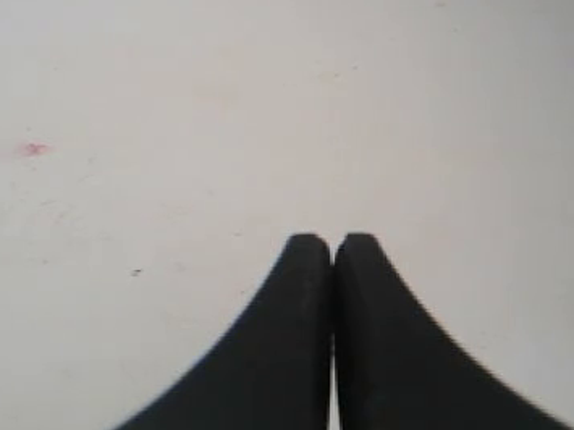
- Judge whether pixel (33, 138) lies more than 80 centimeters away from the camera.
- No
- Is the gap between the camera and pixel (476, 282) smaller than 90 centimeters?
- Yes
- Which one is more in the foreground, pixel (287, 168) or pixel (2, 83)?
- Pixel (287, 168)
